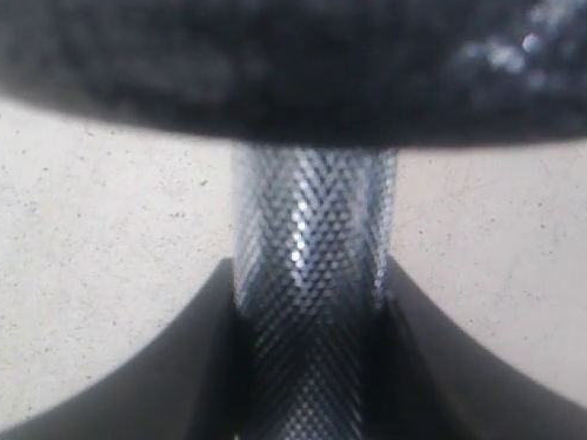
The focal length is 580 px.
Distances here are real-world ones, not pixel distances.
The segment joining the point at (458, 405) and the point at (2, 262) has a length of 16.8 centimetres.
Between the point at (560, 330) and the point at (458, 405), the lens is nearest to the point at (458, 405).
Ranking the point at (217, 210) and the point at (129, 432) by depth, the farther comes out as the point at (217, 210).
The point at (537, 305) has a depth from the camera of 19.7 centimetres.
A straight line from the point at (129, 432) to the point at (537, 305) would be 16.8 centimetres long.
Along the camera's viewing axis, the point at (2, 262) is 19.3 centimetres out.
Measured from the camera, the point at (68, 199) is 19.5 centimetres away.
